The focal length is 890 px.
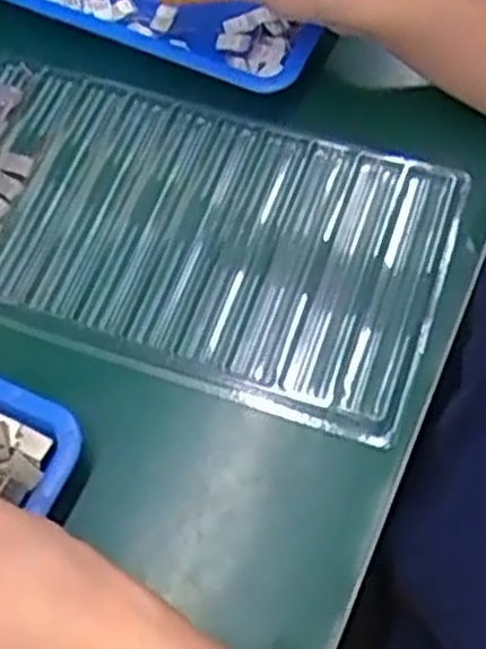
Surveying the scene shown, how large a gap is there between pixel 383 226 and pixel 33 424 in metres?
0.21

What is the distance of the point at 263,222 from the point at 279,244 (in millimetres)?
16

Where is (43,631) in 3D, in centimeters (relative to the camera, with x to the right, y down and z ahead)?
(-7.0, 10.6, 31.8)

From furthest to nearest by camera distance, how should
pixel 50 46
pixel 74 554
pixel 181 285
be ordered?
pixel 50 46 > pixel 181 285 > pixel 74 554

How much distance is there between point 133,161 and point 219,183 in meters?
0.05

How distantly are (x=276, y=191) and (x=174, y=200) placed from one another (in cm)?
5.8

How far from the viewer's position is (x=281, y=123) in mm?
512

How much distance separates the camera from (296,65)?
506 mm

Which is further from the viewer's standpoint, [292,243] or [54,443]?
[292,243]

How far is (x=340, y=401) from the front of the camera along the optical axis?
445 millimetres

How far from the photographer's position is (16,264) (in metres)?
0.48

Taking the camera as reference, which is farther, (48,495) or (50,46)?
(50,46)

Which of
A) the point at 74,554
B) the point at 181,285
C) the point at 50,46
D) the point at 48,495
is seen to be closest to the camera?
the point at 74,554

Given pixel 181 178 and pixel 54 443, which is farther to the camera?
pixel 181 178

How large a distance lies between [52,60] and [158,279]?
160 millimetres

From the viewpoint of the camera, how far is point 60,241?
489 mm

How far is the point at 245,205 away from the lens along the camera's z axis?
1.617 feet

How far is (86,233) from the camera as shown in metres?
0.49

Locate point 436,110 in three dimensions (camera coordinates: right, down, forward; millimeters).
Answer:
(113, -125, 507)

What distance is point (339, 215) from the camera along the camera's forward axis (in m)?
0.49

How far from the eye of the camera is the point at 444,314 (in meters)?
0.46

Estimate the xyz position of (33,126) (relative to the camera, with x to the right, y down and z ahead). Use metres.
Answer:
(-0.123, -0.117, 0.517)
